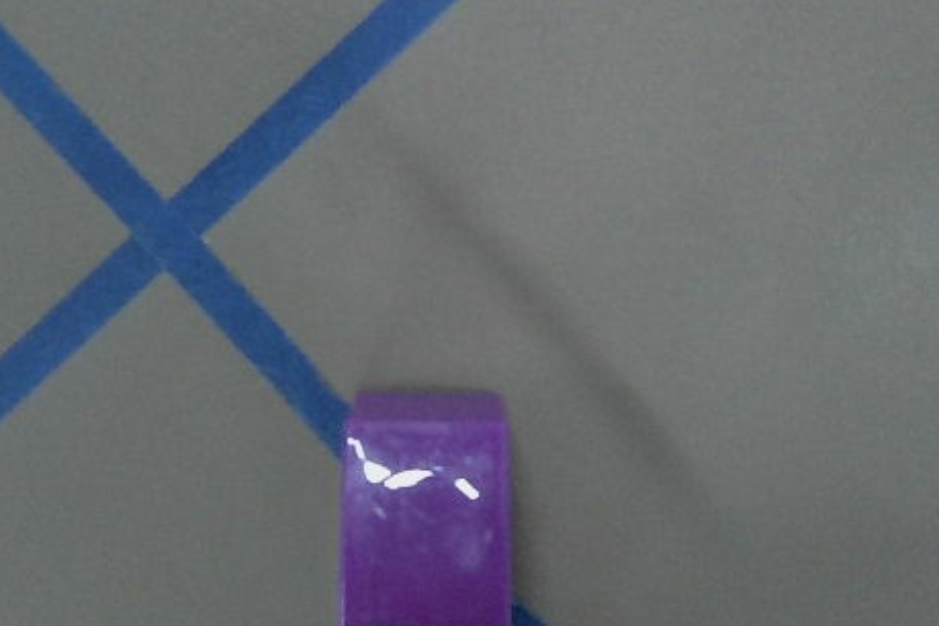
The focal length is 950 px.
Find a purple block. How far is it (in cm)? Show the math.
Position in the image: (424, 459)
Edges: (342, 513), (508, 513)
Apparent size = 508 - 342 = 166 px
True size ≈ 3.0 cm
Distance = focal length * true size / apparent size = 950 * 3.0 / 166 = 17.2 cm
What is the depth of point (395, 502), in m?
0.170
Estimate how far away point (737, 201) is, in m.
0.188
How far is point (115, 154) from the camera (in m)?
0.196
